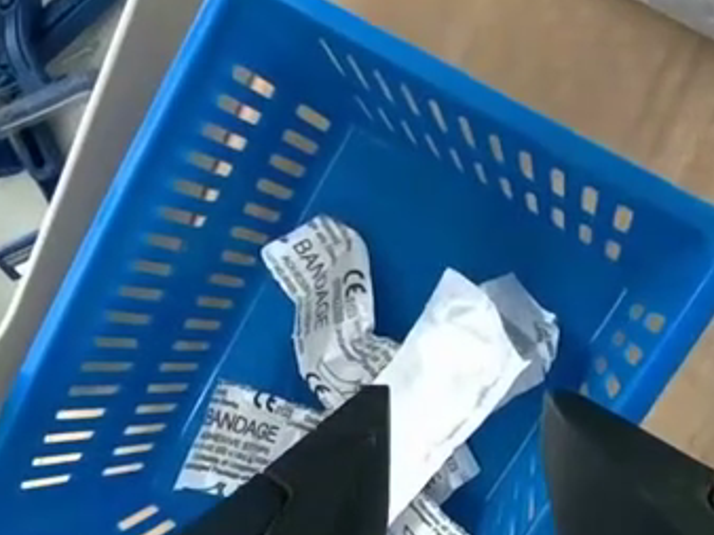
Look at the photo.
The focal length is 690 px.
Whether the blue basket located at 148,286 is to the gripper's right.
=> no
